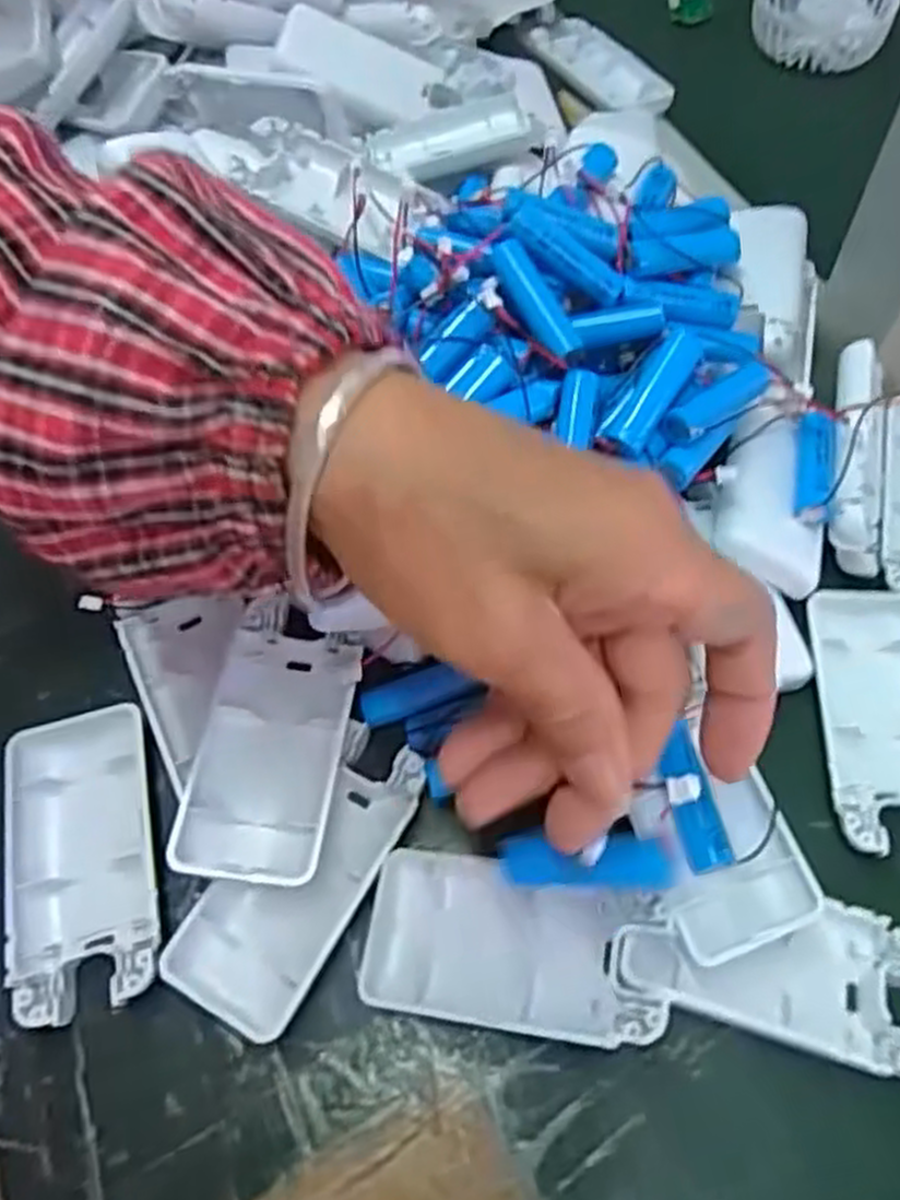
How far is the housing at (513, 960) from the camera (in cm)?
26.4
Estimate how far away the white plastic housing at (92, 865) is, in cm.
28.9
